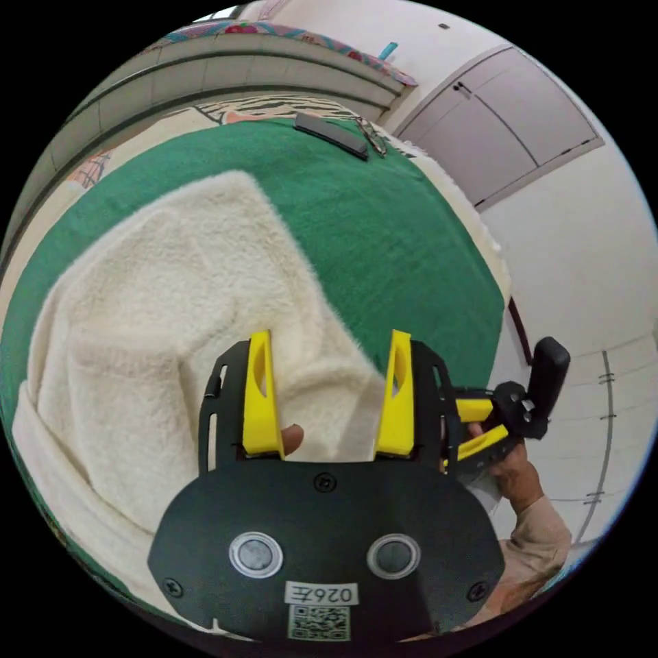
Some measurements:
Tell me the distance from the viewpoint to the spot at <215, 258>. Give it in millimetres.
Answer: 118 millimetres
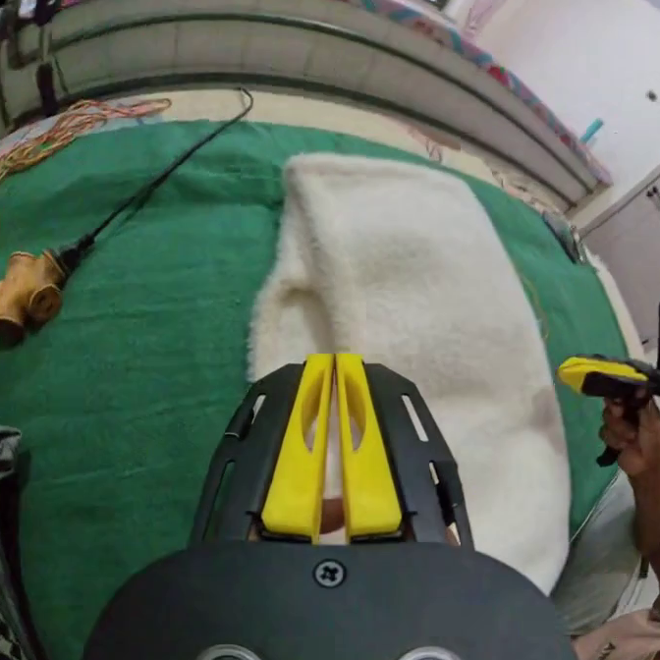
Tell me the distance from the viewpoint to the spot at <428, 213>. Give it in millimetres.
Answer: 251 millimetres
